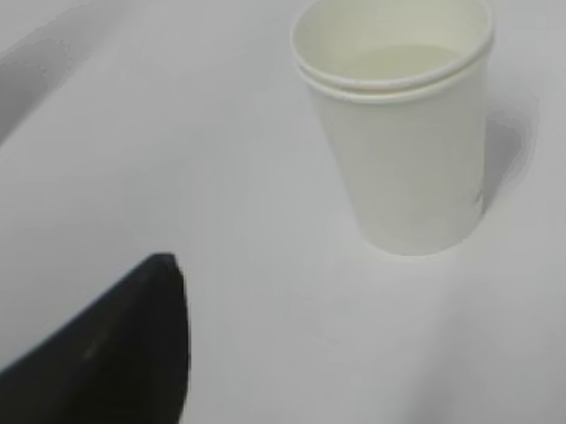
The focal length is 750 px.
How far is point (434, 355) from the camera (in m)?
0.257
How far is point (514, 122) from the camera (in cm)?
35.2
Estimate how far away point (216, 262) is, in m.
0.309
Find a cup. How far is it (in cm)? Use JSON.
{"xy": [398, 110], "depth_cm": 24.0}
